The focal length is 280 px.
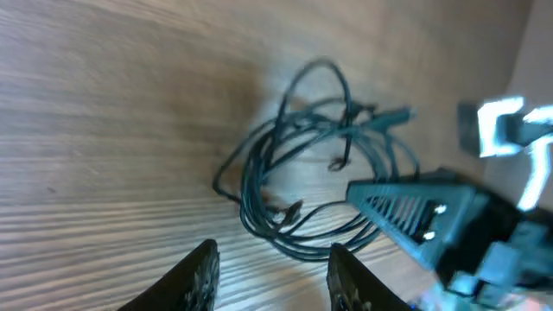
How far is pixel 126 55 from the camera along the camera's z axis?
17.9cm

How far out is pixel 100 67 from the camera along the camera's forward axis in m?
0.172

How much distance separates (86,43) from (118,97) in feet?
0.113

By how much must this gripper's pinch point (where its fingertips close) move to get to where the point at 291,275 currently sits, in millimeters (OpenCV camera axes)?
(18, 107, 236)

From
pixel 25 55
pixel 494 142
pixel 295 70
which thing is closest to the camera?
pixel 25 55

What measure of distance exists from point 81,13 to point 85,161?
0.290 ft

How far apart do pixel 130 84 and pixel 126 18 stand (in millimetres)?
40

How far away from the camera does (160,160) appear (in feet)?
0.678

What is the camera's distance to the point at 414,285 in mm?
594

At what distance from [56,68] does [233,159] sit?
0.443 feet

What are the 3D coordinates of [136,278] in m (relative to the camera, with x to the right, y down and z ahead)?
(-0.109, 0.095, 0.216)

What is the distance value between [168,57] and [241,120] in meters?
0.076

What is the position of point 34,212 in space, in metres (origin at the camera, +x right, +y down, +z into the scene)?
(-0.147, 0.034, 0.167)

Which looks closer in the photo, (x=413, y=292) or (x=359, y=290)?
(x=359, y=290)

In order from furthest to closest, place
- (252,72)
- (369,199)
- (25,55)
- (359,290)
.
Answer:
(252,72) → (369,199) → (25,55) → (359,290)

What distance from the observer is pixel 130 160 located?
7.62 inches

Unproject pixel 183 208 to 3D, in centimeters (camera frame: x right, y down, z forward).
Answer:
(-7.6, 4.2, 22.7)

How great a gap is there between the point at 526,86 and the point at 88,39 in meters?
0.874

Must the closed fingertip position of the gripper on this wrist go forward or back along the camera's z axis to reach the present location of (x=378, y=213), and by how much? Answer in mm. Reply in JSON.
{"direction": "forward", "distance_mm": 117}

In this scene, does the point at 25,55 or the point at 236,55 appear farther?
the point at 236,55

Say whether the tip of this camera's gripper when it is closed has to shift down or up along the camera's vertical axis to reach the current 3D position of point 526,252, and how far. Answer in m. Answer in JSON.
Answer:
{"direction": "down", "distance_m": 0.022}

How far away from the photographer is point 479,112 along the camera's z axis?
7.36 inches

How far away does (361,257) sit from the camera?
0.425 m

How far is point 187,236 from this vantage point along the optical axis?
0.235 meters

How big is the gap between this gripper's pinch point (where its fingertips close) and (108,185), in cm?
14.8

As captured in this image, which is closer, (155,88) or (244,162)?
(155,88)

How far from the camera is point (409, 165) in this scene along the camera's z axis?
45.5 centimetres
